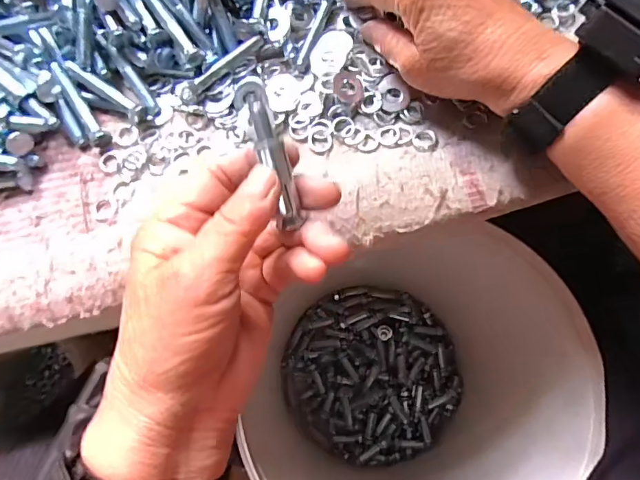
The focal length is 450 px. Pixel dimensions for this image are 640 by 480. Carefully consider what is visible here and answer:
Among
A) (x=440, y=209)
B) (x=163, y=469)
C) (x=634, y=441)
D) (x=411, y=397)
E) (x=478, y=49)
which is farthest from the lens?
(x=411, y=397)

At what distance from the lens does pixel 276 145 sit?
18.9 cm

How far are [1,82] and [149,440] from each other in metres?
0.227

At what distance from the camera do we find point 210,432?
0.187m

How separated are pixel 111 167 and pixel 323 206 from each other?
0.495 feet

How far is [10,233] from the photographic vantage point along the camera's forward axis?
0.253m

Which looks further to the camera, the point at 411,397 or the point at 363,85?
the point at 411,397

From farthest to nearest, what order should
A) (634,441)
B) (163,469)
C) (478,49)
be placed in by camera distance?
(634,441) > (478,49) > (163,469)

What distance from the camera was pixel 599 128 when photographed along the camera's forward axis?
205 millimetres

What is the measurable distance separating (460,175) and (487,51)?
0.069 metres

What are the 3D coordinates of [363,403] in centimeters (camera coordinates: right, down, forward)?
(6.3, 23.8, 65.8)

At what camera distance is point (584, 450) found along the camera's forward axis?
379mm

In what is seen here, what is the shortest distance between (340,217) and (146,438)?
144mm

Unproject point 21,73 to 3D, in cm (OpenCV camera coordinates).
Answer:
(-18.0, -10.1, 26.5)

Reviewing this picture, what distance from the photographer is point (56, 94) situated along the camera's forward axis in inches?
10.66

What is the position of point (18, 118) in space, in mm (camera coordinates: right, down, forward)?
(-171, -69, 251)

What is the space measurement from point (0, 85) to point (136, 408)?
0.706ft

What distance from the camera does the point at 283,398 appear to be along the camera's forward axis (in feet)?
2.241

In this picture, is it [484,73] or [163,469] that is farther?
[484,73]

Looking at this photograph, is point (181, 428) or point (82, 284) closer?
point (181, 428)

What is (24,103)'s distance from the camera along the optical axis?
26.1 cm

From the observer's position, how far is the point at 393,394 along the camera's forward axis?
2.178 ft

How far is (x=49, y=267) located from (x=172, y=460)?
0.132 metres
